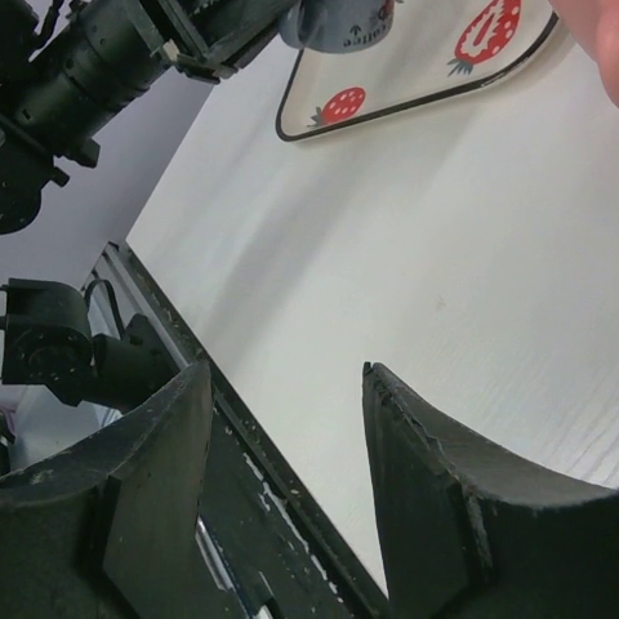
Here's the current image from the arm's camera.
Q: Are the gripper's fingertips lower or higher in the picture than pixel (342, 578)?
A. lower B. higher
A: B
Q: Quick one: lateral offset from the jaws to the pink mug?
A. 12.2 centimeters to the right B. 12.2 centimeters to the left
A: A
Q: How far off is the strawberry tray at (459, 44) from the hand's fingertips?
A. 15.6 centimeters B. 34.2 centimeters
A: B
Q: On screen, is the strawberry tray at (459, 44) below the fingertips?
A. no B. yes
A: A
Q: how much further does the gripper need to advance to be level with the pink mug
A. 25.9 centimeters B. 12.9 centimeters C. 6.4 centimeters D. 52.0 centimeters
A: B
